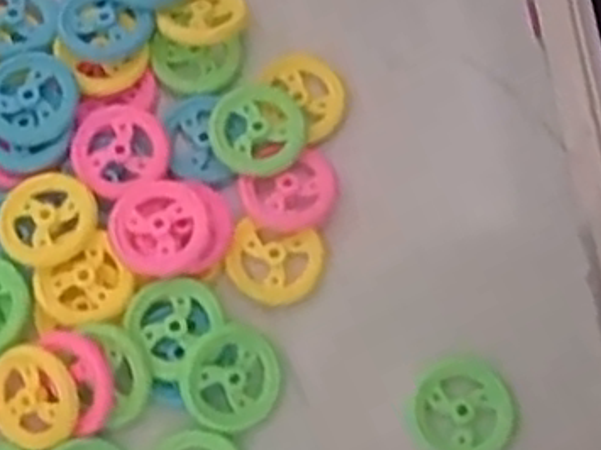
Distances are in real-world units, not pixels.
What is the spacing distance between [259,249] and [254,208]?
0.012 meters

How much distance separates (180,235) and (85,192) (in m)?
0.032

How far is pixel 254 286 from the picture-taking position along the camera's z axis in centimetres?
30.0

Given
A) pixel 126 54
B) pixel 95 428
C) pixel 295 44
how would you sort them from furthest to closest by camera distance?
pixel 295 44, pixel 126 54, pixel 95 428

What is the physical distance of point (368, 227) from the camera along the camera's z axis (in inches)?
13.80

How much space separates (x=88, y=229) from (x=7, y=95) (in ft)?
0.161

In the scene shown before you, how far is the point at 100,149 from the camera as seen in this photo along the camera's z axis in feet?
1.006

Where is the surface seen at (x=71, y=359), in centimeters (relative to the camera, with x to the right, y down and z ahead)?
(-6.4, 3.8, 28.5)

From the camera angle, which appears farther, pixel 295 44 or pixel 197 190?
pixel 295 44

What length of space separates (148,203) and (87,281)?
0.029m

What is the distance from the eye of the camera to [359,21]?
36.2 centimetres

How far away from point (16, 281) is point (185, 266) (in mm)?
50

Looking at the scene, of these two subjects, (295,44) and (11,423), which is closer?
(11,423)

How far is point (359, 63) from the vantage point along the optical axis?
1.181 feet

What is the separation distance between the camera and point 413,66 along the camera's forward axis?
35.7 centimetres

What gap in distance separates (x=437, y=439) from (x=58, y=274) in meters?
0.118

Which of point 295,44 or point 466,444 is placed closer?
point 466,444

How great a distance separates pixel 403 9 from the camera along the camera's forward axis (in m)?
0.360

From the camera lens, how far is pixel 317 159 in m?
0.311

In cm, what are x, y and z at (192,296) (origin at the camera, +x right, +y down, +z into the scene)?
(-3.1, 2.1, 29.5)

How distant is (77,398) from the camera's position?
282mm

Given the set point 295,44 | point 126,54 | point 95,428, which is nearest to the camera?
point 95,428

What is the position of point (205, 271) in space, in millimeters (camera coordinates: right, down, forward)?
(-28, 14, 299)
